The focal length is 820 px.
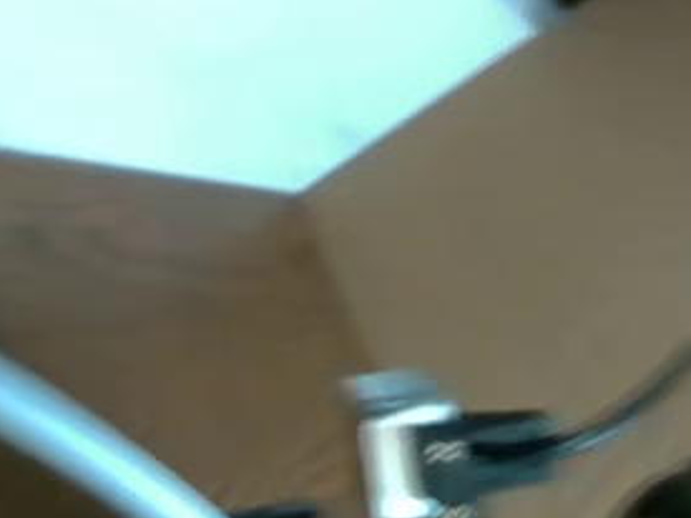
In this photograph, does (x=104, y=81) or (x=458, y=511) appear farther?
(x=104, y=81)

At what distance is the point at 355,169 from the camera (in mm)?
1017

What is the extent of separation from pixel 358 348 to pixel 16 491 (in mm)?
545

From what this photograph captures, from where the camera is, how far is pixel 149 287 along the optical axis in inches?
27.98

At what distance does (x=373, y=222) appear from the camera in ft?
3.298

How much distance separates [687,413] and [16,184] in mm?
677

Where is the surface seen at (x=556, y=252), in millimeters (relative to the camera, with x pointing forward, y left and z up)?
(897, -233, 6)

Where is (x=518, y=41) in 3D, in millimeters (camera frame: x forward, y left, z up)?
(911, -193, 241)

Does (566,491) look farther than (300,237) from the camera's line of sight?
No

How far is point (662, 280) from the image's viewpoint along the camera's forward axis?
2.772 feet

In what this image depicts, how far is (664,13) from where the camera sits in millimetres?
845

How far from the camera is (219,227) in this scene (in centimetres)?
86.4

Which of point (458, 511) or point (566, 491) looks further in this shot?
point (566, 491)

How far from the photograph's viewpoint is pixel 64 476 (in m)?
0.534

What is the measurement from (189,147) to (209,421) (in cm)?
27.0

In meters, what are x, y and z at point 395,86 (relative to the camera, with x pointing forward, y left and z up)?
(0.880, -0.054, 0.183)

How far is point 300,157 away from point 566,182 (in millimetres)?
300

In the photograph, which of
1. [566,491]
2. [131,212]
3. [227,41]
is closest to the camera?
[227,41]

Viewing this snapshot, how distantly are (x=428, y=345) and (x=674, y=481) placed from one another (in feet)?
2.377

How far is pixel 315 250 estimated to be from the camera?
102.8 cm

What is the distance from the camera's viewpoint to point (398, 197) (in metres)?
0.989

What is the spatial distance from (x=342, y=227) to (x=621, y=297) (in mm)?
348

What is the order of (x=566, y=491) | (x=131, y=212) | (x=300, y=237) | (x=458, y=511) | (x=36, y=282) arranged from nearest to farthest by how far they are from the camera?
(x=458, y=511) → (x=36, y=282) → (x=131, y=212) → (x=566, y=491) → (x=300, y=237)
